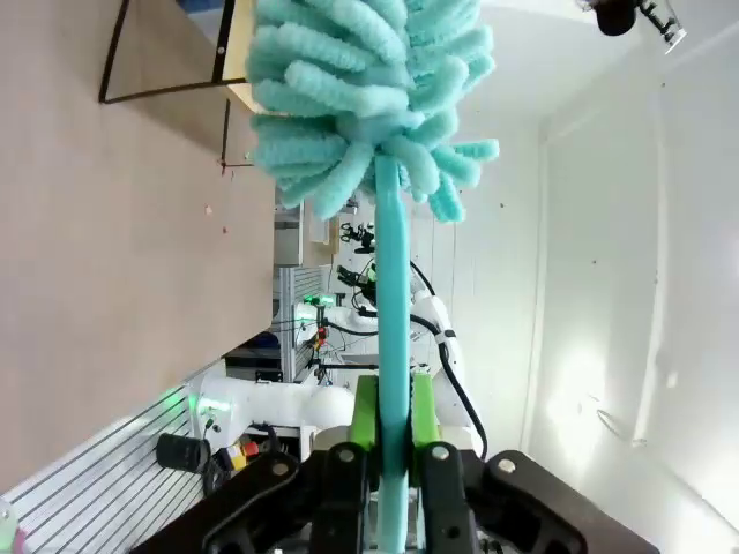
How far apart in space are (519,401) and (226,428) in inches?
126.19

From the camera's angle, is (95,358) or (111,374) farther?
(111,374)

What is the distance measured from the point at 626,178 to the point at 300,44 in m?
2.673

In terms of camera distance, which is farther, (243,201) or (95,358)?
(243,201)

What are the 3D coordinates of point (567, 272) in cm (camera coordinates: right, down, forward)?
(153.6, -8.3, 303.6)

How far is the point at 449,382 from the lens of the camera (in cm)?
107.5

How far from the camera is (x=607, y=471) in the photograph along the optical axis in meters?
2.127

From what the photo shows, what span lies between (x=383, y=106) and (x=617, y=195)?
8.943 feet

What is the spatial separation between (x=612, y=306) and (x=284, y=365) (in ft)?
6.584

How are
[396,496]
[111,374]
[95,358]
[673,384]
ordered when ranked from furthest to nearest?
[673,384] > [111,374] > [95,358] > [396,496]

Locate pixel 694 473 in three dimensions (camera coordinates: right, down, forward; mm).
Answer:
(1493, 880, 1366)

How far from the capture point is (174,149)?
1.887 ft

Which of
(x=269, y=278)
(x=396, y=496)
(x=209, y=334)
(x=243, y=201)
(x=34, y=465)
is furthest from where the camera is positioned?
(x=269, y=278)

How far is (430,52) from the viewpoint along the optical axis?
115mm

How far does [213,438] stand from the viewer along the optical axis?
96.9 centimetres

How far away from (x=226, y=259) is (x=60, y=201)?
0.495 meters

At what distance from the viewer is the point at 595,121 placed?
8.223 ft

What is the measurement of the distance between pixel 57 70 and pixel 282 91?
375 mm

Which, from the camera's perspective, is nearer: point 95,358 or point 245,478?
point 245,478

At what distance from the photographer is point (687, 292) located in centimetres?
162.4

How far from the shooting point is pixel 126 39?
39.6 centimetres

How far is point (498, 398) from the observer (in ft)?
11.806

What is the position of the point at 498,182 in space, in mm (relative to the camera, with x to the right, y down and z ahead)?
(1122, -891, 3520)
